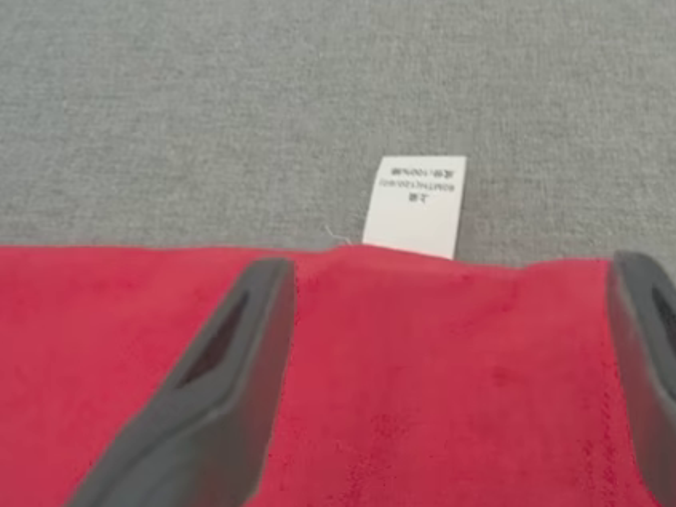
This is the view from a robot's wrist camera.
Query: From where this photo was taken, how far away is the white care tag near [414, 202]? Say it as you would aloud.
Result: twenty-three centimetres
Query: Give me the depth of the surface at [120, 383]. Say it as you would aloud.
Result: twenty-two centimetres
Query: How far away does the surface at [226, 282] sit from the point where this was shot? Say it as you would aloud.
Result: twenty-three centimetres
Query: Which one is more distant from the lens: the surface at [280, 181] or the surface at [210, 395]?
Result: the surface at [280, 181]
Query: Report the depth value at the surface at [246, 104]. Say it as you would aloud.
Result: twenty-seven centimetres
Query: What depth would a depth sensor at the camera report for the surface at [572, 173]? Say it as you would aloud.
Result: twenty-three centimetres
